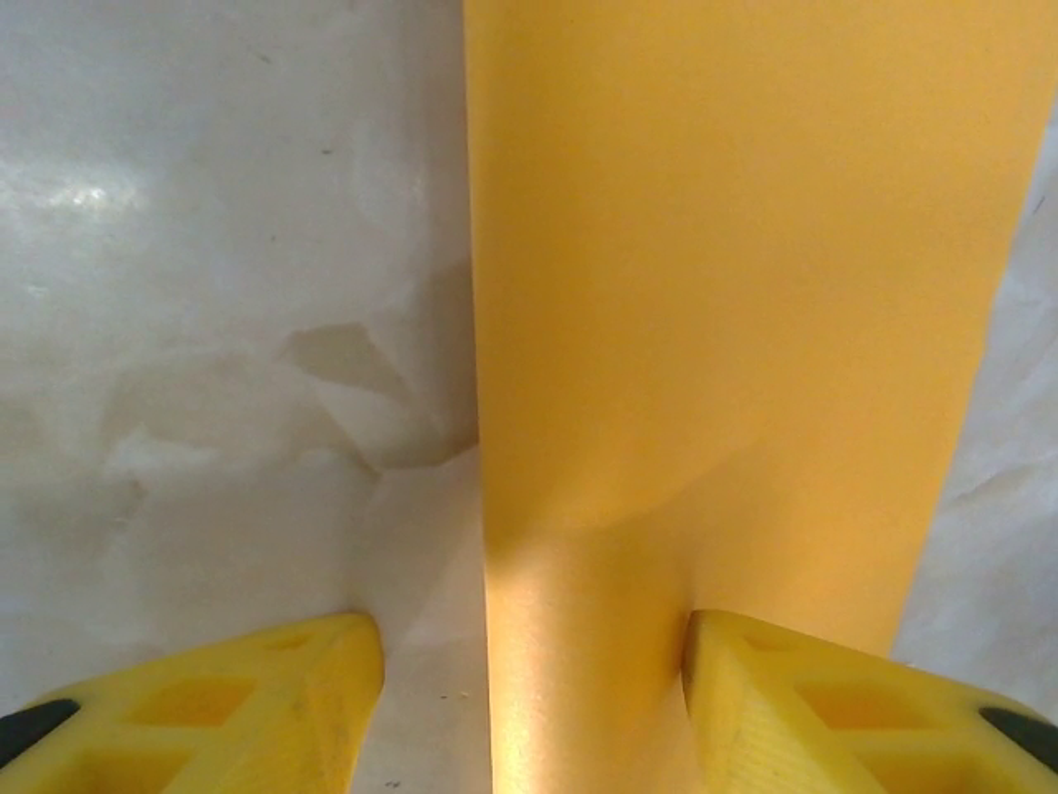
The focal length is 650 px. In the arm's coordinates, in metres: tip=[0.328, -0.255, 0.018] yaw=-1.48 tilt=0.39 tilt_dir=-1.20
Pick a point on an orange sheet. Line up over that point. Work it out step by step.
Orange sheet: pixel (748, 205)
Going straight down, the gripper lands at: (522, 637)
Error right in the image: about 0.032 m
Error up in the image: about 0.059 m
Image right, in the arm's axes = (cos(yaw), sin(yaw)) = (cos(-1.48), sin(-1.48)) = (0.091, -0.996)
Image up, in the arm's axes = (-sin(yaw), cos(yaw)) = (0.996, 0.091)
Move = error right * image right + error up * image up = 0.032 * (0.091, -0.996) + 0.059 * (0.996, 0.091) = (0.062, -0.027) m
Goal = tip + move = (0.328, -0.255) + (0.062, -0.027) = (0.390, -0.282) m
Length of the move = sqrt(0.062^2 + (-0.027)^2) = 0.068 m
Lined up to begin with (within 0.02 m)? 0.068 >= 0.02, so no
